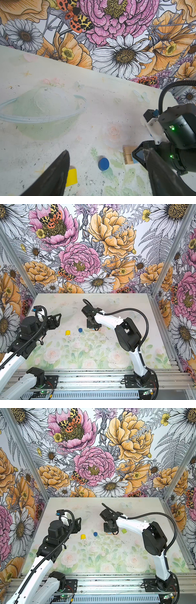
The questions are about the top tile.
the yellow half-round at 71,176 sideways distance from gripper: 3.6 inches to the left
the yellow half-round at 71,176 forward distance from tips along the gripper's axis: 3.9 inches
